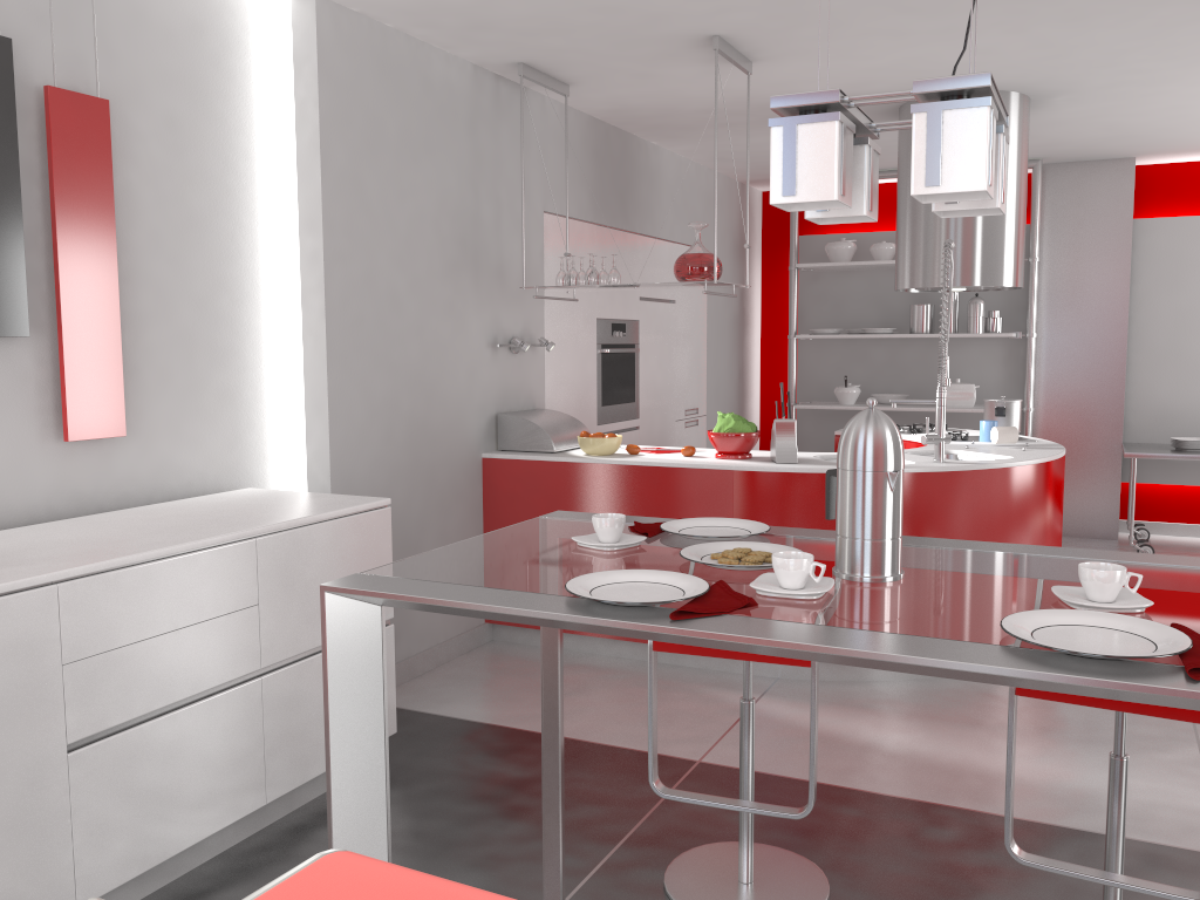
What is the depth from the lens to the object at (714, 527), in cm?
204.6
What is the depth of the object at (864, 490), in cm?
167.4
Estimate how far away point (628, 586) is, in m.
1.546
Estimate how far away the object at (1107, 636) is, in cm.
129.4
